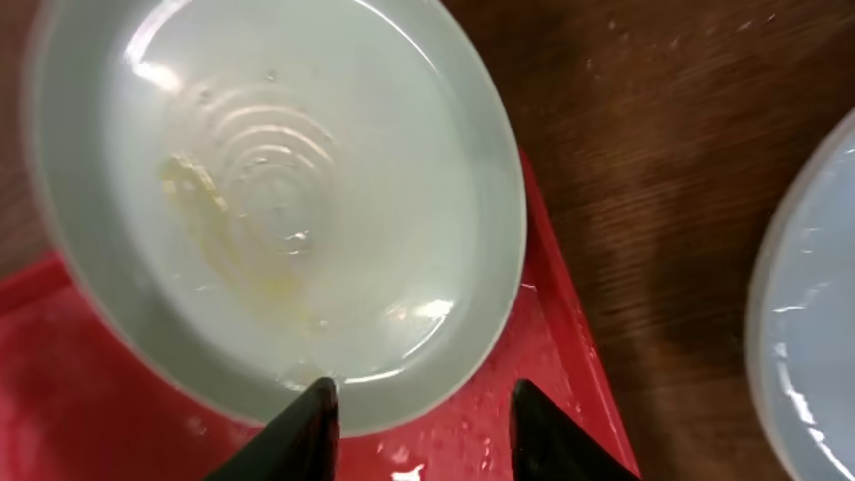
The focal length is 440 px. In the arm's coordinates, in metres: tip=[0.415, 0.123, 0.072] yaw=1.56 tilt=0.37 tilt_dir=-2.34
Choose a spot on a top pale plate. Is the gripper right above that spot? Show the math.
Top pale plate: pixel (799, 338)
Where the gripper would land: (474, 303)
Gap right in the picture ≈ 0.104 m
Gap up in the picture ≈ -0.005 m
Picture right, in the arm's axes = (cos(yaw), sin(yaw)) = (cos(1.56), sin(1.56)) = (0.011, 1.000)
Picture up, in the arm's axes = (-sin(yaw), cos(yaw)) = (-1.000, 0.011)
Move = gap right * picture right + gap up * picture up = 0.104 * (0.011, 1.000) + (-0.005) * (-1.000, 0.011) = (0.006, 0.104) m
Goal = tip + move = (0.415, 0.123) + (0.006, 0.104) = (0.421, 0.227) m
Distance to move = sqrt(0.006^2 + 0.104^2) = 0.104 m
Lined up (within 0.02 m)? 0.104 >= 0.02, so no
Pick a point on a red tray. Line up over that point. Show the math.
Red tray: pixel (99, 422)
Where the gripper would land: (474, 303)
Gap right in the picture ≈ -0.223 m
Gap up in the picture ≈ -0.100 m
Picture right, in the arm's axes = (cos(yaw), sin(yaw)) = (cos(1.56), sin(1.56)) = (0.011, 1.000)
Picture up, in the arm's axes = (-sin(yaw), cos(yaw)) = (-1.000, 0.011)
Move = gap right * picture right + gap up * picture up = -0.223 * (0.011, 1.000) + (-0.100) * (-1.000, 0.011) = (0.098, -0.224) m
Goal = tip + move = (0.415, 0.123) + (0.098, -0.224) = (0.513, -0.101) m
Distance to move = sqrt(0.098^2 + (-0.224)^2) = 0.244 m
Lined up already (within 0.02 m)? 0.244 >= 0.02, so no
